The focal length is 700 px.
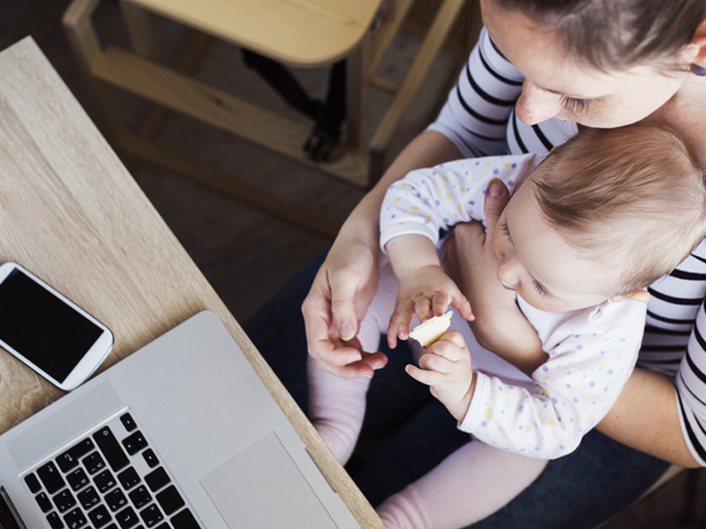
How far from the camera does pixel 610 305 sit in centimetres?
87

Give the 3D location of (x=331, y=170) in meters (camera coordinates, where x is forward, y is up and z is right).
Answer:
(1.64, 0.22, -0.05)

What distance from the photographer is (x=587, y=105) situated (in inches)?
27.4

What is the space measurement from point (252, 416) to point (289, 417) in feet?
0.13

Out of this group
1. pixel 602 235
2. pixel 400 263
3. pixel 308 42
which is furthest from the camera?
pixel 308 42

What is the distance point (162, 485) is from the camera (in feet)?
2.40

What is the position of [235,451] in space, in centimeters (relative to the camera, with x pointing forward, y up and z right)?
(75, -20, -13)

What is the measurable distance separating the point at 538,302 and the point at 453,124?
35 cm

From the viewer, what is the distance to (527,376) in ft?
3.18

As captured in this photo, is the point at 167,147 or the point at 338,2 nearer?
the point at 338,2

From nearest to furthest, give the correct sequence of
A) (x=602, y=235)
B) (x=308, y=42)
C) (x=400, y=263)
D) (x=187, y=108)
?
(x=602, y=235) → (x=400, y=263) → (x=308, y=42) → (x=187, y=108)

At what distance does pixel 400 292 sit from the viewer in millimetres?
917

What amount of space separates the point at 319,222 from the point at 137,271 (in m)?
1.02

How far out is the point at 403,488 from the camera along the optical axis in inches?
39.7

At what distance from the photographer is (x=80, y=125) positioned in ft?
2.83

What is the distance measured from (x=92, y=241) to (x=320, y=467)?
37cm

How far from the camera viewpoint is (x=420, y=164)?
1069 mm

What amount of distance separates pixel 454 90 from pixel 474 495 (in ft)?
1.94

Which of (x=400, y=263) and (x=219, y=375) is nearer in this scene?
(x=219, y=375)

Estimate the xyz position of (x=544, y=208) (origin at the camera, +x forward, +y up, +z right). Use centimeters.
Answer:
(80, 6, 22)

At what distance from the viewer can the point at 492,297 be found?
3.16 feet

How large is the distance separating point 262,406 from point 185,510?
0.13 metres

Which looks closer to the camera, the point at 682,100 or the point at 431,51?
the point at 682,100
